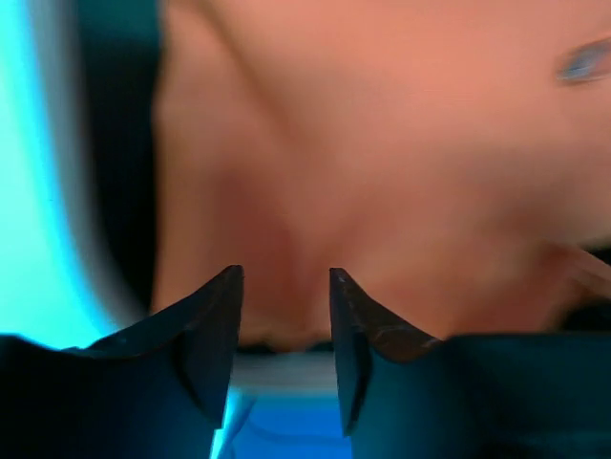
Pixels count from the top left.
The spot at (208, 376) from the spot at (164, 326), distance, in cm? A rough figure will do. 3 centimetres
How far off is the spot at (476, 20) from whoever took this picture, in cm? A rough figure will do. 18 centimetres
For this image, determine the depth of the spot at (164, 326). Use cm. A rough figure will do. 9 centimetres
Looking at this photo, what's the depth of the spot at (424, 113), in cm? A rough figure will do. 19 centimetres
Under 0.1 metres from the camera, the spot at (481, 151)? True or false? False
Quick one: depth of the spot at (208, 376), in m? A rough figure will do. 0.11 metres
